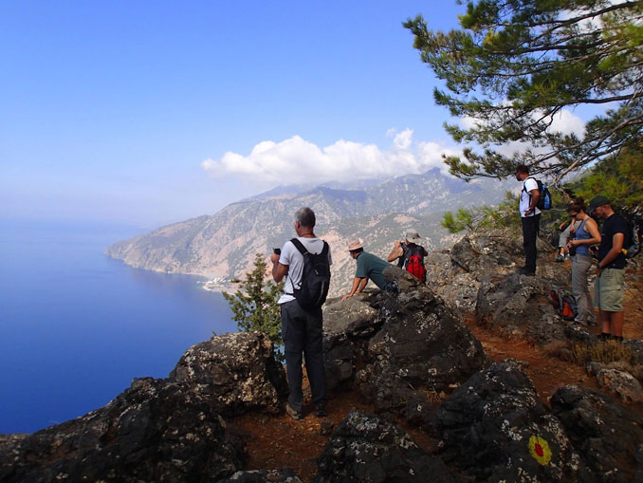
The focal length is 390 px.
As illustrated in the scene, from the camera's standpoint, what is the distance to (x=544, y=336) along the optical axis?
25.0 ft

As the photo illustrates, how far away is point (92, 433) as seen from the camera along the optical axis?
319cm

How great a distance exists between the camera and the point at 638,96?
9.69 m

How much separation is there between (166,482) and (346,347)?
3.46m

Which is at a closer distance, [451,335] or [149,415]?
[149,415]

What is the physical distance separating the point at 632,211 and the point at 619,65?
572cm

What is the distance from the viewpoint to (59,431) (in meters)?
3.43

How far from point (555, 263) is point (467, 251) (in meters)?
2.71

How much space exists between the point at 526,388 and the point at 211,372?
3.72 m

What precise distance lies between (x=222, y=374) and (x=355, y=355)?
2.10 metres

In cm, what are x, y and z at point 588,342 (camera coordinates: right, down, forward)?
(489, 184, 710)

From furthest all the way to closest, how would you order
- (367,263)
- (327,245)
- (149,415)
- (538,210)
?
(538,210)
(367,263)
(327,245)
(149,415)

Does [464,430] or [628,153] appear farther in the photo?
[628,153]

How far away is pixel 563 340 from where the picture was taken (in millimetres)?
7335

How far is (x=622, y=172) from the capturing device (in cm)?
1019

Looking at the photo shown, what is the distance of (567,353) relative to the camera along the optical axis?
6794 millimetres

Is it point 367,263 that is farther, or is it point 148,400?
point 367,263

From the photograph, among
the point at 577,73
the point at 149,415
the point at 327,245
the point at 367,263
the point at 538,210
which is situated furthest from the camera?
the point at 577,73

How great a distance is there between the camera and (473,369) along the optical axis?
556 cm

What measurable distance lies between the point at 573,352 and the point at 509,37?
9.03 m

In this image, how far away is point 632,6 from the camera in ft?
31.7

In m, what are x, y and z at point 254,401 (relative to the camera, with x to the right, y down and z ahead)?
(-0.89, 2.14, 5.20)

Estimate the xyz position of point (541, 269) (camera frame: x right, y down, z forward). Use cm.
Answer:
(666, 83, 1172)
